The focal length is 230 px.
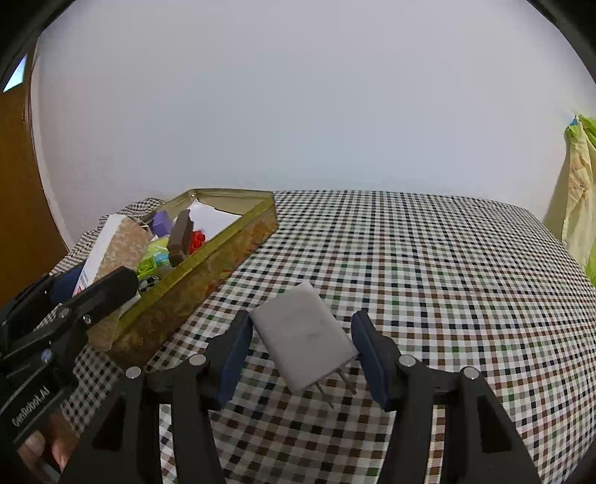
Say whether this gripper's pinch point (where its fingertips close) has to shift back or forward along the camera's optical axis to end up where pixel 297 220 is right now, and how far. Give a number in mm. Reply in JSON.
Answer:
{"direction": "forward", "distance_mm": 124}

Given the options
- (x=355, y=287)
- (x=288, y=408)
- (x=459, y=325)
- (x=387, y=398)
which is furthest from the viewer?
(x=355, y=287)

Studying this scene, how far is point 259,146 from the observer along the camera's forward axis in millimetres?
301

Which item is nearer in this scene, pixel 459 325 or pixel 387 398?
pixel 387 398

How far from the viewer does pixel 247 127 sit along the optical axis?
28.3cm

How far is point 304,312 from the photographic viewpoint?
115mm

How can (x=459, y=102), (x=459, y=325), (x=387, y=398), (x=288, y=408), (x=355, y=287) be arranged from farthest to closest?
(x=459, y=102) > (x=355, y=287) > (x=459, y=325) > (x=288, y=408) > (x=387, y=398)

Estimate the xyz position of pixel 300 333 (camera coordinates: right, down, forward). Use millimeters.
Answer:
(0, 37, 108)

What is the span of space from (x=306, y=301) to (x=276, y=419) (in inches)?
2.59

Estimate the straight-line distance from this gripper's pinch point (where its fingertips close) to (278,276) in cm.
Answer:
5.9

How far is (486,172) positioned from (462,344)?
0.347 meters

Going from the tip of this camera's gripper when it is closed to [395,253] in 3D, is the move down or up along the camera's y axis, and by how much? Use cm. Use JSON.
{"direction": "up", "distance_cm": 4.1}

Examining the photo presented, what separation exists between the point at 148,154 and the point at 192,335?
1.103ft

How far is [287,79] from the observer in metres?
0.242

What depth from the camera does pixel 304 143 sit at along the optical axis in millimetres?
299

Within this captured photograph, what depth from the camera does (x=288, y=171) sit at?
32.3 cm

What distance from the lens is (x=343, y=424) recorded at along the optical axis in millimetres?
89

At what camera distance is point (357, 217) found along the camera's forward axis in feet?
0.813

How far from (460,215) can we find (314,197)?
7.86 inches

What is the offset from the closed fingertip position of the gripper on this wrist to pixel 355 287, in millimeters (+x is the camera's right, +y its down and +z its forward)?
(38, -15, 33)

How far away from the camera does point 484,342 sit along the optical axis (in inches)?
4.14

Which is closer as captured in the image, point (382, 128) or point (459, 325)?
point (459, 325)

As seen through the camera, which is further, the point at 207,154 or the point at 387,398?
the point at 207,154

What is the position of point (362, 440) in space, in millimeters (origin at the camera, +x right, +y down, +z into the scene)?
(29, 87, 80)

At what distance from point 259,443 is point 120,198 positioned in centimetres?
48.7

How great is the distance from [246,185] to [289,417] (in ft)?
1.048

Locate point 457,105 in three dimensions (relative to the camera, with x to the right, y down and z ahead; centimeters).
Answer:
(24.3, -23.7, 23.0)
